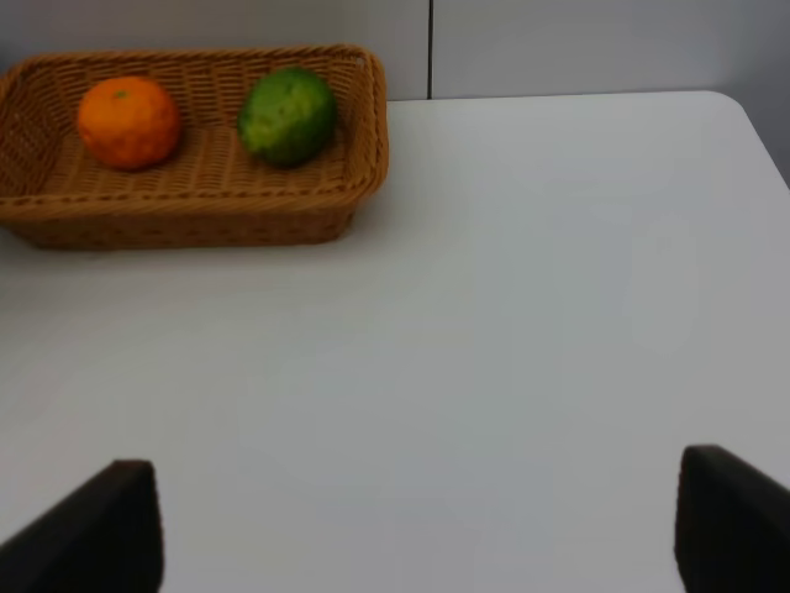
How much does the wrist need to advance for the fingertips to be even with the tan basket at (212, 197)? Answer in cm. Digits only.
38.1

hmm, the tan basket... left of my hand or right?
left

